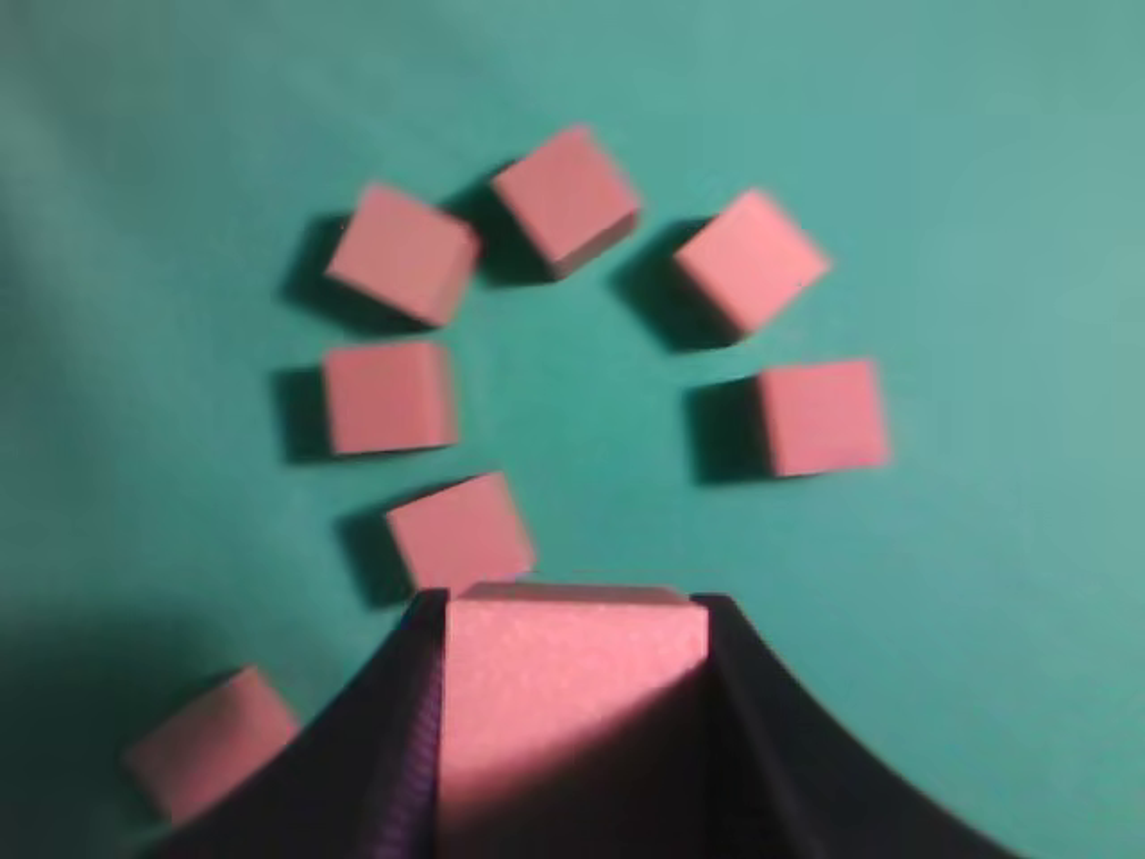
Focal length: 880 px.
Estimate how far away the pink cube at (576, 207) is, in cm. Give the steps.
Physical size ≈ 3.4 cm
Edges: (536, 151), (605, 247)
Apparent size = √((605 - 536)² + (247 - 151)²) = 118 px
Depth = focal length × physical size / apparent size = 880 × 3.4 / 118 = 25.4 cm
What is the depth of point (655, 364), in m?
0.27
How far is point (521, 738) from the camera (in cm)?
10.0
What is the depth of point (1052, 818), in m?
0.26
